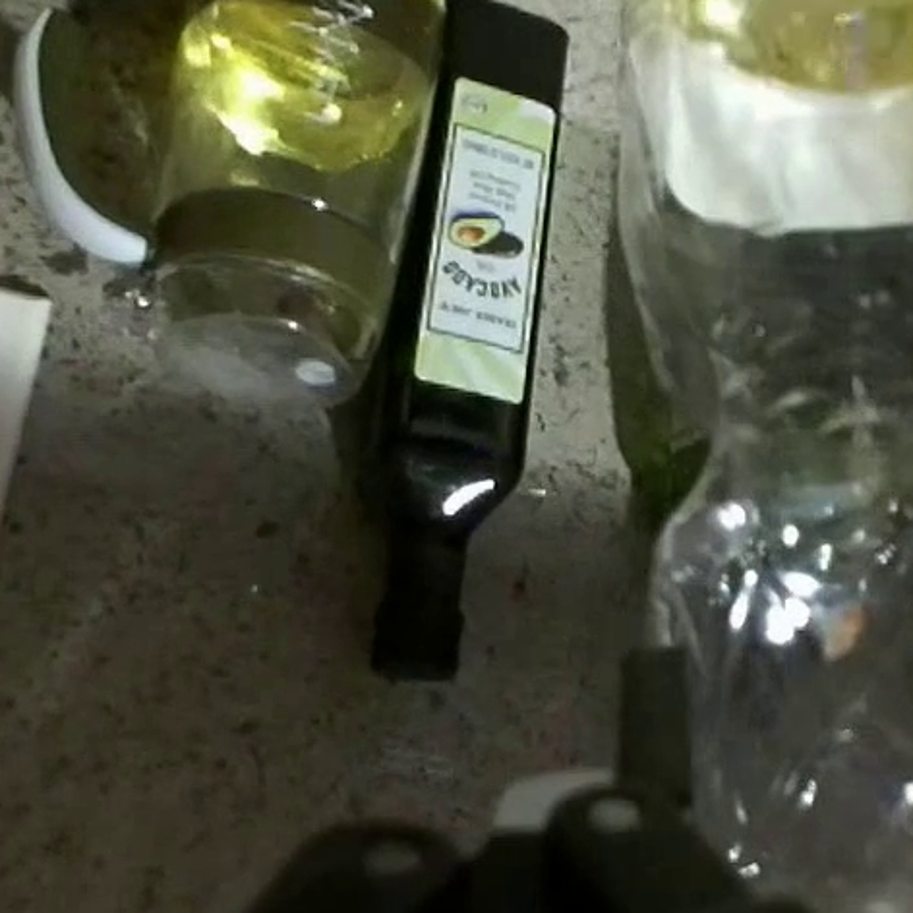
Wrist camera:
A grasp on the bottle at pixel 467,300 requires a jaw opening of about 5 centimeters.
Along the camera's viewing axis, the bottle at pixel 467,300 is 52 centimeters out.
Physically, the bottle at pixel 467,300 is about 27 centimeters in length.
